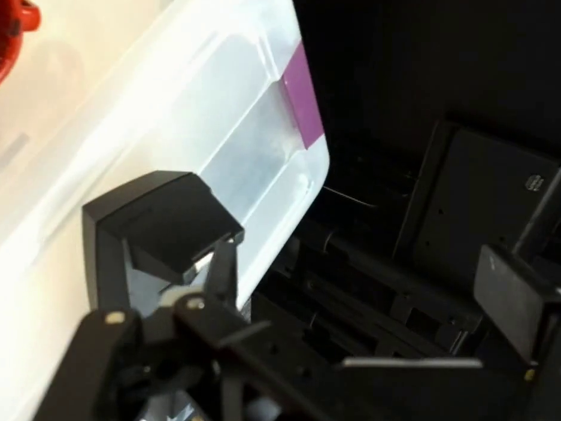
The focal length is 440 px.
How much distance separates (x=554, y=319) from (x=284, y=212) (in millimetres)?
322

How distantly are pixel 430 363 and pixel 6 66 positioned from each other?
0.250m

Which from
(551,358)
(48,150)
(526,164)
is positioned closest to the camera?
(551,358)

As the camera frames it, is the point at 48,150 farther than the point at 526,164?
No

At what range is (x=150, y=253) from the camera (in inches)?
7.42

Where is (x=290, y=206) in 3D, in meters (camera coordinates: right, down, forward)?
(0.010, -0.004, 0.435)

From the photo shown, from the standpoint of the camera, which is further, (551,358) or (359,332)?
(359,332)

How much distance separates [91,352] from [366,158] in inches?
27.73

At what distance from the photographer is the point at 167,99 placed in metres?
0.227

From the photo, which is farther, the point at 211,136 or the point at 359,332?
the point at 359,332

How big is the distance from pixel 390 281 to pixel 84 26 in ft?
2.100

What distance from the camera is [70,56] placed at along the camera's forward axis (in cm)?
34.0

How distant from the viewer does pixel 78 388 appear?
0.273 ft

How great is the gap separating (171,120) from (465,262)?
24.33 inches

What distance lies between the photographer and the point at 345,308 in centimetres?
91.8

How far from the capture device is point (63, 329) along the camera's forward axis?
0.249m

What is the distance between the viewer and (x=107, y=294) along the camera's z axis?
216 millimetres

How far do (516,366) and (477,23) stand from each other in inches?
23.03

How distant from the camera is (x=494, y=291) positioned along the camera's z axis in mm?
149

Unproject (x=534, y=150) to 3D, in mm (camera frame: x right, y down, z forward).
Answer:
(333, -80, 579)

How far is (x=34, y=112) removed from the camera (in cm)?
33.4

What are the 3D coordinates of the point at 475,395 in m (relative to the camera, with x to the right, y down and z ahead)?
(0.038, 0.036, 0.086)

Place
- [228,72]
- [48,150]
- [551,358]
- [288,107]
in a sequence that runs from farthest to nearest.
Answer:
[288,107], [228,72], [48,150], [551,358]
